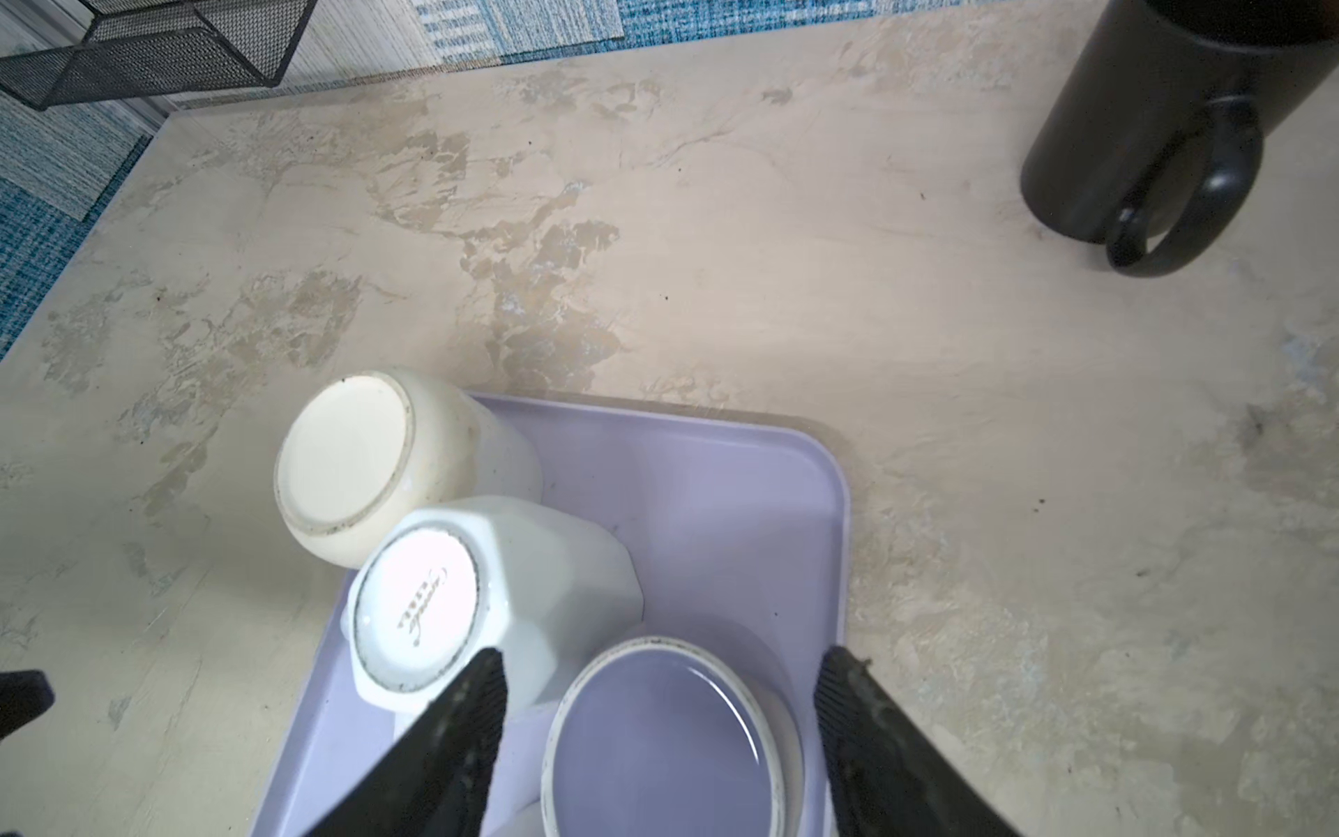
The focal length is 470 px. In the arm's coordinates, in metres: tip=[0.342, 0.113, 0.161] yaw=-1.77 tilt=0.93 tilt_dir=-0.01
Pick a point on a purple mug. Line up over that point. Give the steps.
Purple mug: pixel (653, 740)
Spot straight below the gripper: (702, 669)
Error right in the picture ~ -0.017 m
Error up in the picture ~ -0.019 m
Picture right, in the arm's axes = (cos(yaw), sin(yaw)) = (cos(-1.77), sin(-1.77)) = (-0.198, -0.980)
Picture up, in the arm's axes = (-sin(yaw), cos(yaw)) = (0.980, -0.198)
Move = error right * picture right + error up * picture up = -0.017 * (-0.198, -0.980) + (-0.019) * (0.980, -0.198) = (-0.015, 0.020) m
Target = tip + move = (0.342, 0.113) + (-0.015, 0.020) = (0.327, 0.133) m
Length of the move = sqrt((-0.015)**2 + 0.020**2) = 0.025 m
Lined up to begin with (within 0.02 m)? 0.025 >= 0.02, so no
